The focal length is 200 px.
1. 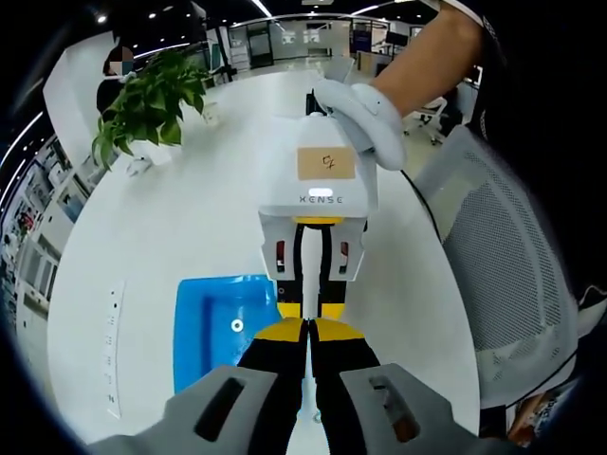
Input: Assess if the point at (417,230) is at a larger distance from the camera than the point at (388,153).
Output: Yep
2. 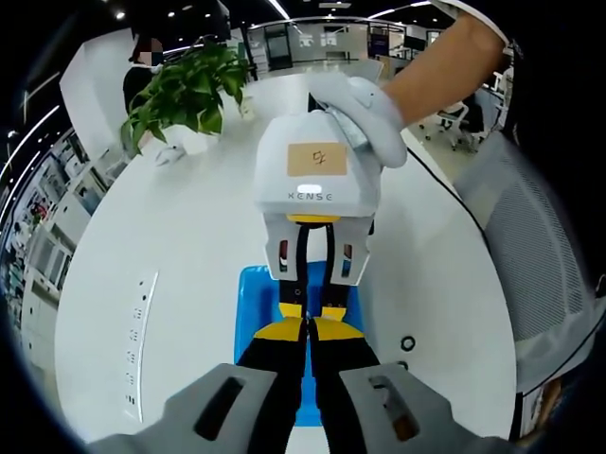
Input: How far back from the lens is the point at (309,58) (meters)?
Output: 3.99 meters
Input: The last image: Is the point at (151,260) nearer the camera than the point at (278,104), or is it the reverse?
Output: The point at (151,260)
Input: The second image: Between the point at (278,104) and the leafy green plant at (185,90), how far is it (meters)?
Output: 0.47 meters
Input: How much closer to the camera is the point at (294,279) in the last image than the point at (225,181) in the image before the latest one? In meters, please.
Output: 0.23 meters
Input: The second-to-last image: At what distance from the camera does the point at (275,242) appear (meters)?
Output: 0.16 meters
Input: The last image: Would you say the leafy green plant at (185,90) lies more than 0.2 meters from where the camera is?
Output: Yep
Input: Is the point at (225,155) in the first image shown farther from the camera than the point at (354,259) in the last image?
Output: Yep
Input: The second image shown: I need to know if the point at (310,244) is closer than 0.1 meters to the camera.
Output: Nope
